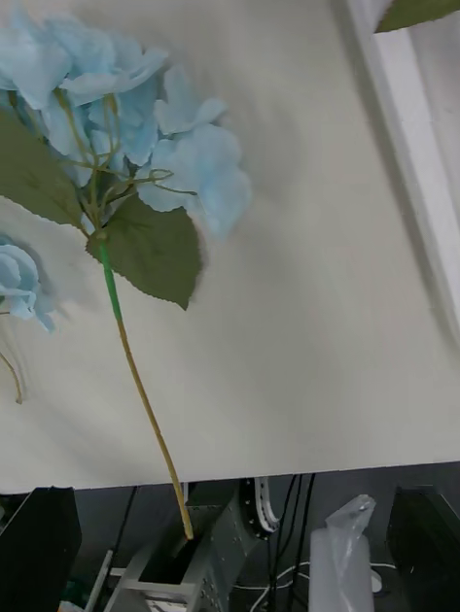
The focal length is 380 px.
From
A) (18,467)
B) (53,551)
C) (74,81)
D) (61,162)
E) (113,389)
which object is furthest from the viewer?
(18,467)

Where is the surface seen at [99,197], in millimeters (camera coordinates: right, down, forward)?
(-79, -66, 231)

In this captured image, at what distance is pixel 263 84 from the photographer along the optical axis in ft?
0.70

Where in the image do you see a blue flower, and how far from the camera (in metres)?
(143, 124), 0.200 metres

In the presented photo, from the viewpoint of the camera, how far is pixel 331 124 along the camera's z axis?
0.718 feet

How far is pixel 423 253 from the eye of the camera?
25.6cm

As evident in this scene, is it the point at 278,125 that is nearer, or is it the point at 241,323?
the point at 278,125

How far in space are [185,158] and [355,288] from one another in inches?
6.03

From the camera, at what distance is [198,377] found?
384 millimetres

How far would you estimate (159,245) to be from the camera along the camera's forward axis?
0.29 meters

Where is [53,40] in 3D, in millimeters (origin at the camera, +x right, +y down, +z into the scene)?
(-77, -116, 165)

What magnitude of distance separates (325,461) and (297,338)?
0.19m

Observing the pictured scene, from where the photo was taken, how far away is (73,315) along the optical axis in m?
0.36

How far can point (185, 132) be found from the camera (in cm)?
21.1

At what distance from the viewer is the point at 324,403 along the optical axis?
37.1 cm

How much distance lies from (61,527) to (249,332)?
0.25m

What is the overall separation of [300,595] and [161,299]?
8.257 ft

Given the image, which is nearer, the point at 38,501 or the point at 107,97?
the point at 38,501
